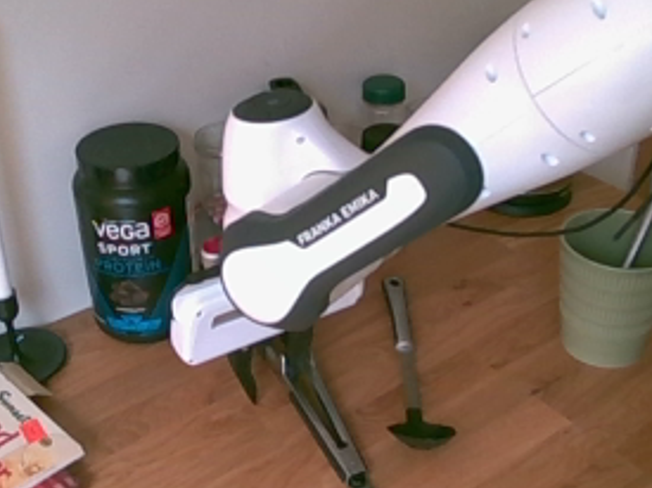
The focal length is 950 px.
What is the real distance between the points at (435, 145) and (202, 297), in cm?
34.5
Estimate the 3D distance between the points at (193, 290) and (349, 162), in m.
0.20
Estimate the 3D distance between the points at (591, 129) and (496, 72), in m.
0.07
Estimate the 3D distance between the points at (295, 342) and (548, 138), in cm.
46.2
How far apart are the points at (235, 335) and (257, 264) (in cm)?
21.7
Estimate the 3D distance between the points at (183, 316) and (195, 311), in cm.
1.6
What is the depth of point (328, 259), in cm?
66.9
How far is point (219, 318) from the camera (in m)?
0.89
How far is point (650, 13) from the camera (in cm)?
50.2
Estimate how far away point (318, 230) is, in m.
0.66
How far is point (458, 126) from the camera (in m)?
0.59
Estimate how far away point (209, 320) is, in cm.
87.7
